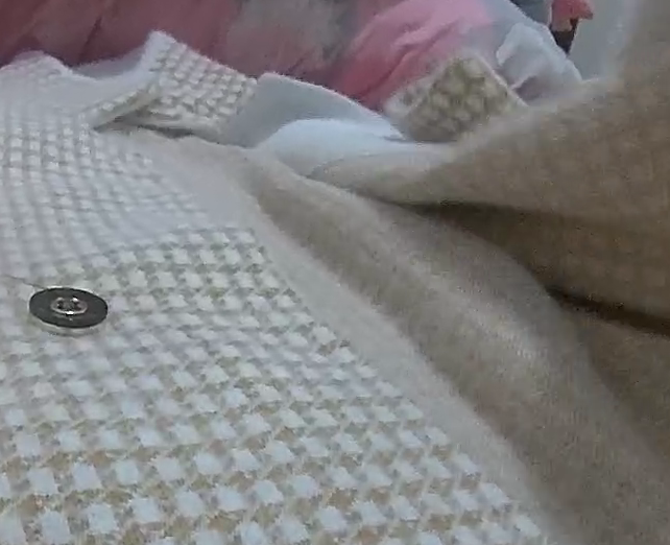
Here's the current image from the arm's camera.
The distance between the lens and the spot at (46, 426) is 18.6 cm.
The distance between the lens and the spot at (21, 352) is 21.4 cm.
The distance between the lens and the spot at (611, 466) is 24.4 cm.
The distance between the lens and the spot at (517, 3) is 101.8 cm.
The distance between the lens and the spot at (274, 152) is 49.2 cm.
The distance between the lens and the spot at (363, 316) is 31.3 cm.
